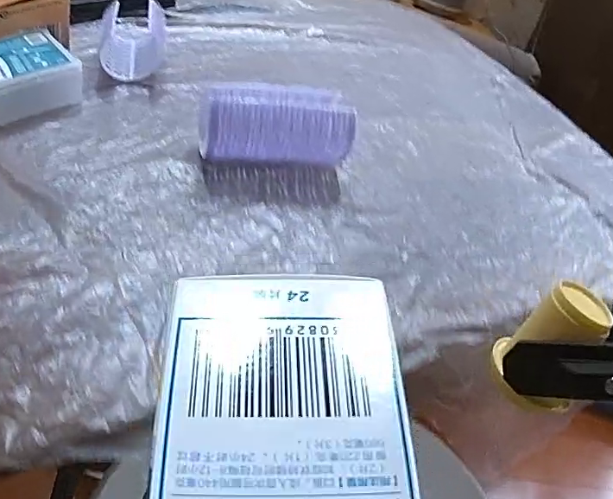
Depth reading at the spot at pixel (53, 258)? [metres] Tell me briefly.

The estimated depth of the spot at pixel (53, 258) from the camera is 0.191 m.

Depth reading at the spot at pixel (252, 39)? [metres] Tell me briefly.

The estimated depth of the spot at pixel (252, 39) from the camera is 0.391 m.

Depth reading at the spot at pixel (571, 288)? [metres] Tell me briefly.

The estimated depth of the spot at pixel (571, 288) from the camera is 0.168 m.

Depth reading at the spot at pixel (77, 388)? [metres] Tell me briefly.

The estimated depth of the spot at pixel (77, 388) from the camera is 0.154 m.

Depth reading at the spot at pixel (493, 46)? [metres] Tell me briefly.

The estimated depth of the spot at pixel (493, 46) from the camera is 1.155 m.

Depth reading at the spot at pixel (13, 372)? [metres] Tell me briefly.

The estimated depth of the spot at pixel (13, 372) from the camera is 0.152 m.

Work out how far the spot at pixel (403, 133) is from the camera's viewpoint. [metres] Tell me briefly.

The range from the camera to the spot at pixel (403, 133) is 0.324 m.

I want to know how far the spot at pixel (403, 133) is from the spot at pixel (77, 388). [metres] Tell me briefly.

distance from the spot at pixel (403, 133) to the spot at pixel (77, 388) is roughly 0.245 m

